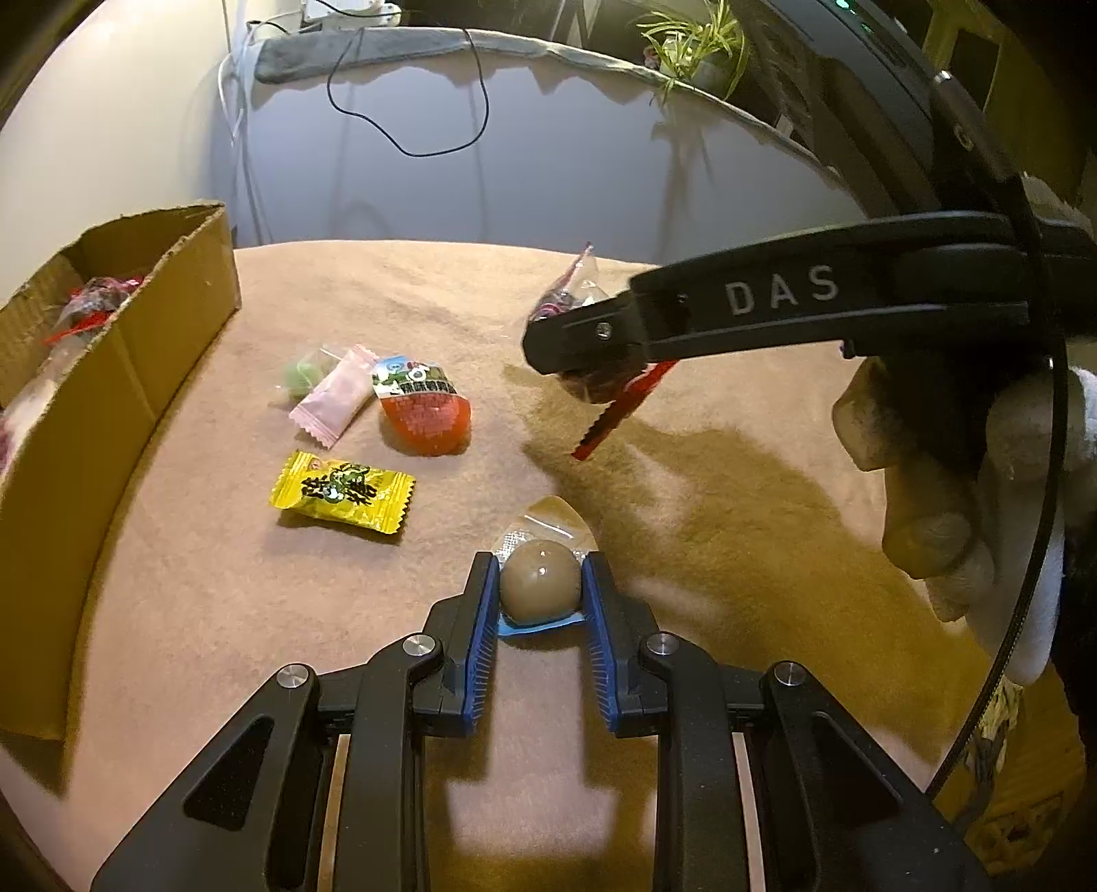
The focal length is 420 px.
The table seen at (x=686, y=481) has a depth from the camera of 0.183 m.
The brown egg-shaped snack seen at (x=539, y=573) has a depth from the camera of 0.111 m.
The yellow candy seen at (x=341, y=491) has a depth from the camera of 0.131 m.
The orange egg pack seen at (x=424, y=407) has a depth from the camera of 0.152 m.
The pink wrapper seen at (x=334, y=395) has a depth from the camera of 0.155 m.
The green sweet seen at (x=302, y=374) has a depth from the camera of 0.157 m.
